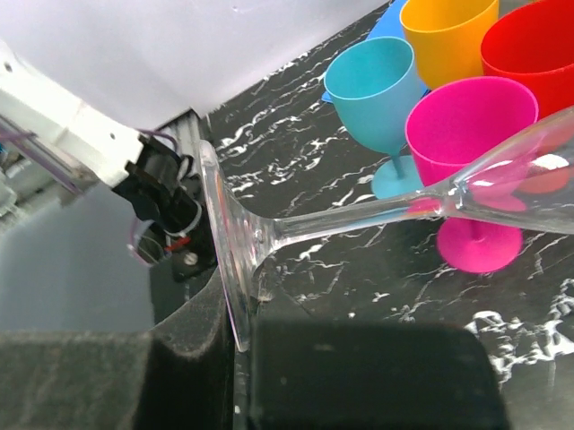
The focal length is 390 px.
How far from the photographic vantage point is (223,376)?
0.074 meters

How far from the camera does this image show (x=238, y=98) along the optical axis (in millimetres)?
747

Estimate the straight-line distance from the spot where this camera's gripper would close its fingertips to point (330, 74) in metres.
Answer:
0.279

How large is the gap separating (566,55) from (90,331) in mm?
637

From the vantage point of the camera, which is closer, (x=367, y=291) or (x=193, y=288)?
(x=367, y=291)

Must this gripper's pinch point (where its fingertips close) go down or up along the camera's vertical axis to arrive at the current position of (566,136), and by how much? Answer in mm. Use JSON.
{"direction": "up", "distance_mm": 45}

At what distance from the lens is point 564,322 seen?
325 millimetres

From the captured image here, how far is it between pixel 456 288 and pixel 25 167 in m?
0.977

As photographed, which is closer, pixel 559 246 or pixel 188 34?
pixel 559 246

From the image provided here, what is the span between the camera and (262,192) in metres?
0.566

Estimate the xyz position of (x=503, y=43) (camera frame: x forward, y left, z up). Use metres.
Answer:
(0.323, -0.176, 0.140)

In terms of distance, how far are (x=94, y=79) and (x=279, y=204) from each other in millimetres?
436

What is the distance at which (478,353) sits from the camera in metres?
0.033

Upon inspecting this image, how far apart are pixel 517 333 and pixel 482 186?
0.260 m

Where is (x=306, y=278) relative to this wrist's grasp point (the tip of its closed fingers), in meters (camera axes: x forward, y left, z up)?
(0.303, -0.037, -0.054)

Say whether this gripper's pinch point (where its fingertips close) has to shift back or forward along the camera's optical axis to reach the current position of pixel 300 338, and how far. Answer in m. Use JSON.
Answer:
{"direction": "back", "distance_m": 0.116}

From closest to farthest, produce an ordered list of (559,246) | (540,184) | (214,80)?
(540,184) → (559,246) → (214,80)

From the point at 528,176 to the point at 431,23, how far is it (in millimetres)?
318

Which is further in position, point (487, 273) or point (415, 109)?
point (487, 273)

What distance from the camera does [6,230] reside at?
2.801 ft

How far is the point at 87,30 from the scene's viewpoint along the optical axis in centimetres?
62.9

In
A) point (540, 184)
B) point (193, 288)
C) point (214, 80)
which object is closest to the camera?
point (540, 184)

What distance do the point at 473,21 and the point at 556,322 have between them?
259 millimetres

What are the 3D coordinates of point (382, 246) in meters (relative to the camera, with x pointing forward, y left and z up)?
(0.434, -0.105, -0.035)

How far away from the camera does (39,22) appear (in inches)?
23.72

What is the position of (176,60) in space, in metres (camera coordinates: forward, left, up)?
(0.704, 0.204, 0.283)

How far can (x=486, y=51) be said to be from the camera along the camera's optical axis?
12.37 inches
